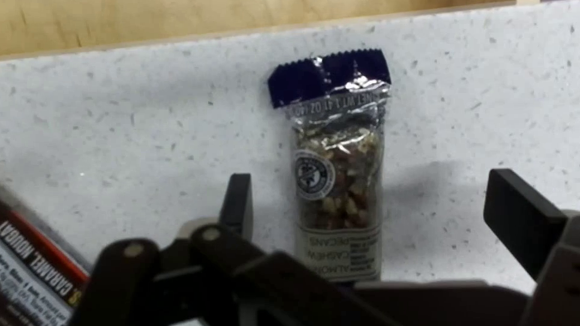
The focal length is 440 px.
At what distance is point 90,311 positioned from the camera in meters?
0.087

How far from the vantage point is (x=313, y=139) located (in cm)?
16.3

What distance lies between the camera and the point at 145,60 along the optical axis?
16.6 cm

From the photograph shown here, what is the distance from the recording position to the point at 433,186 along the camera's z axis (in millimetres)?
187

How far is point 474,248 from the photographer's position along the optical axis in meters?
0.198

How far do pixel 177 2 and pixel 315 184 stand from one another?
0.662 ft

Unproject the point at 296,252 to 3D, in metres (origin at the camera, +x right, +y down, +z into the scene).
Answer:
(0.003, 0.038, 0.188)

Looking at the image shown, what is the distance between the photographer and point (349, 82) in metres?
0.162

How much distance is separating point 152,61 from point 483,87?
130 millimetres

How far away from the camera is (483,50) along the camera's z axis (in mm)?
167

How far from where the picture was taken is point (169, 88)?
170mm

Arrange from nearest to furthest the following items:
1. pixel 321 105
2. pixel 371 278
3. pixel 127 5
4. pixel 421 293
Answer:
pixel 421 293
pixel 321 105
pixel 371 278
pixel 127 5

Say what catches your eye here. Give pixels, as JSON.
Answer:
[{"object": "clear-wrapped nut bar", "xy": [341, 186]}]

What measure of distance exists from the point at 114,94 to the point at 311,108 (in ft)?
0.254

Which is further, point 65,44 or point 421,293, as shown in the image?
point 65,44

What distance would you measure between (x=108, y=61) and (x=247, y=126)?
0.059 m

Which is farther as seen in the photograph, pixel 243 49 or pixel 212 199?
pixel 212 199

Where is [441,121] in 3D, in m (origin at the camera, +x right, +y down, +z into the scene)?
(0.061, -0.017, 0.177)
